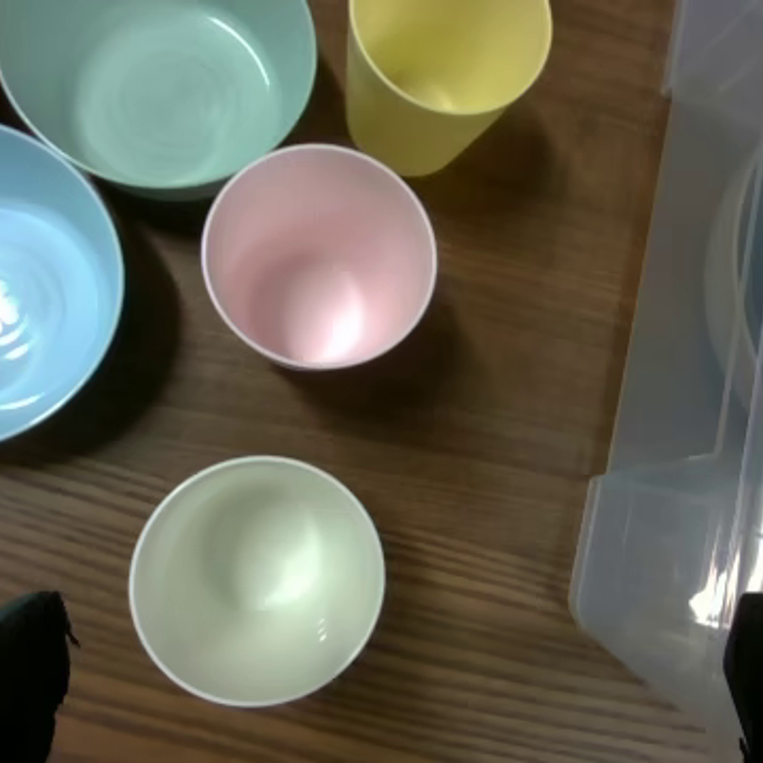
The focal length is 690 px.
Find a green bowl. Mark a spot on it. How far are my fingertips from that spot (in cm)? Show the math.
Where the fingertips would meet: pixel (396, 627), depth: about 9.5 cm
Green bowl: pixel (157, 85), depth: about 30.4 cm
Ahead = object depth - fingertip depth = 30.4 - 9.5 = 20.9 cm
Right of the fingertips: about -10.8 cm
Down from the fingertips: about -16.6 cm
Total distance = sqrt(ahead^2 + right^2 + down^2) = sqrt(20.9^2 + (-10.8)^2 + (-16.6)^2) = 28.8 cm
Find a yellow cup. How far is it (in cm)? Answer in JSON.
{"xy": [446, 54], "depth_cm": 31.3}
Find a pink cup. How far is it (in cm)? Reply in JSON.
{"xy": [318, 234], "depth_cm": 28.7}
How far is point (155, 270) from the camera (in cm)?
29.6
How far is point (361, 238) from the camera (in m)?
0.28
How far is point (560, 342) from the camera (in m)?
0.33
